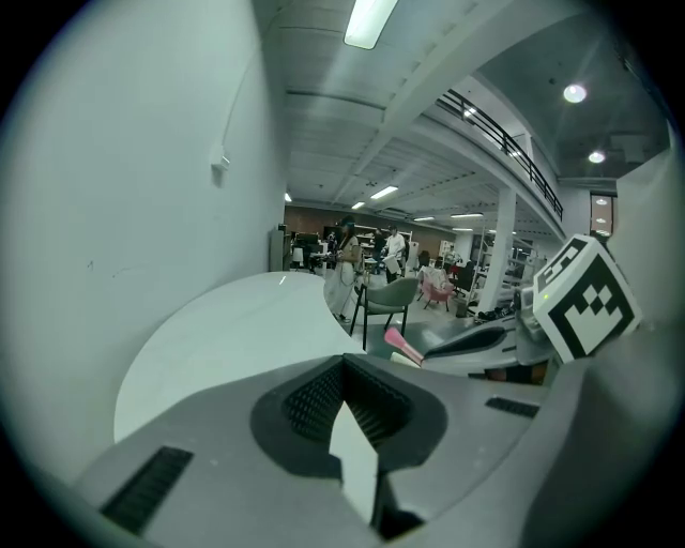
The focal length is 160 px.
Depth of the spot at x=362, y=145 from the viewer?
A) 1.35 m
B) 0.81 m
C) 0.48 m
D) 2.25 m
D) 2.25 m
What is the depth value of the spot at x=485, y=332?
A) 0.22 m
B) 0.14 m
B) 0.14 m
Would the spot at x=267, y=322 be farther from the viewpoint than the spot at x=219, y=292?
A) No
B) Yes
A) No
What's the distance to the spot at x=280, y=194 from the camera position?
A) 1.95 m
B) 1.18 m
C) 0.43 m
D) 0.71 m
A) 1.95 m
